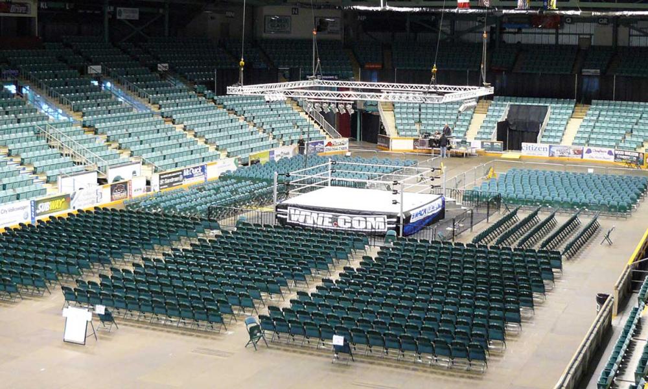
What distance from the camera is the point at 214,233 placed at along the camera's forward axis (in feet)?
121

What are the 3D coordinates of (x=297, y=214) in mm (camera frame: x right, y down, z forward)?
(-1036, 780, 36750)

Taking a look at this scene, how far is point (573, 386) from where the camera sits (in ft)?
68.1

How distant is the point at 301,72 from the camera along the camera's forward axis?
220 feet

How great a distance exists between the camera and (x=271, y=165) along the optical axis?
49.3 meters

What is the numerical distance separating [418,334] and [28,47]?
38.4 meters

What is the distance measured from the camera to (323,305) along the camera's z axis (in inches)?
1017

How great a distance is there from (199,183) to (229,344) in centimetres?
2417

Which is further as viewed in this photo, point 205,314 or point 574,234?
point 574,234

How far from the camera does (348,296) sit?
1054 inches

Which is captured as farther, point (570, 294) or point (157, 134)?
point (157, 134)

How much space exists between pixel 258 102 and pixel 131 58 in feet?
28.7

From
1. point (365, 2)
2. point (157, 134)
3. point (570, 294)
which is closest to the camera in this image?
point (570, 294)

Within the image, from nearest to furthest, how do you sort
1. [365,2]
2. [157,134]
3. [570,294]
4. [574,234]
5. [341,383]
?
[341,383] < [570,294] < [574,234] < [157,134] < [365,2]

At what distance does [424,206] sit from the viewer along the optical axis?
37031 mm

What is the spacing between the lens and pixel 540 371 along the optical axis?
74.3 feet

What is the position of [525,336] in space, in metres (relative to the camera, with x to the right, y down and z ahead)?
(5.47, 3.86, 25.28)

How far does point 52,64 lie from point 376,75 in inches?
971

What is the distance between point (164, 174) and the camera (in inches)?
1799

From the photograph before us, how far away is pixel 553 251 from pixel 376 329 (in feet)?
32.2

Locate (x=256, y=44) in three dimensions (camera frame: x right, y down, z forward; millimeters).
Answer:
(-4966, -11000, 68250)

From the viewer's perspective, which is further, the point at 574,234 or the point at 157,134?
the point at 157,134

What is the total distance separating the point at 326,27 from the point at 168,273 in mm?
43994
